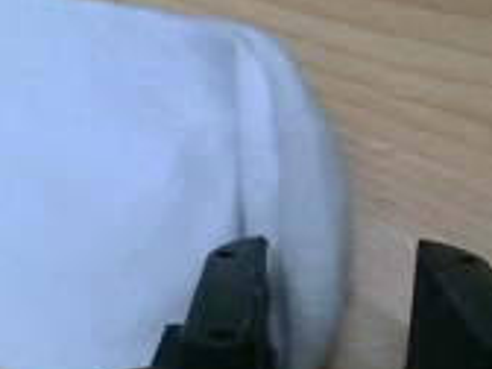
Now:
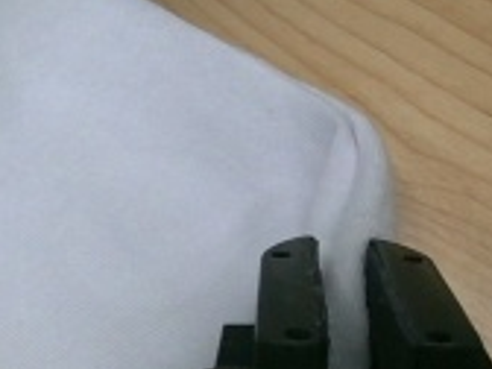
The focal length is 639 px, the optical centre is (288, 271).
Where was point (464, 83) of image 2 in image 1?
out of view
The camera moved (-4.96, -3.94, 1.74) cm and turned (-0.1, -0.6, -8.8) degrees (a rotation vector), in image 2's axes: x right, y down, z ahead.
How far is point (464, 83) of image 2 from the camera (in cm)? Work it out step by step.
Same point in image 1: out of view, so can't triangulate
Depth by eye ≈ 14.9 cm
